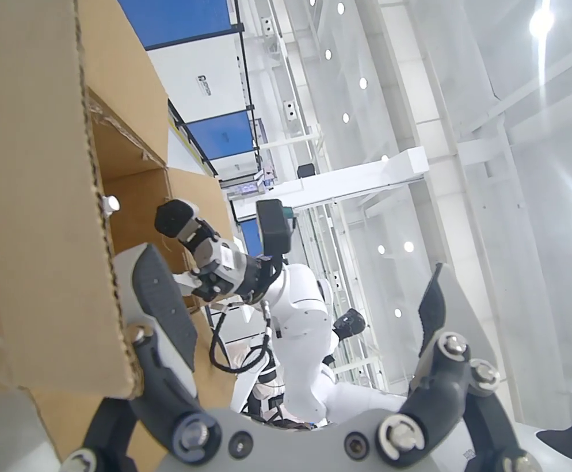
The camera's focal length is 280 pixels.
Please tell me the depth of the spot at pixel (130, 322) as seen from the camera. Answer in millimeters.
78 mm
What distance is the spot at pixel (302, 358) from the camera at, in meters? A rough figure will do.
0.44 m
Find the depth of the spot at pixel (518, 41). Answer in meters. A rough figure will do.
3.41 m
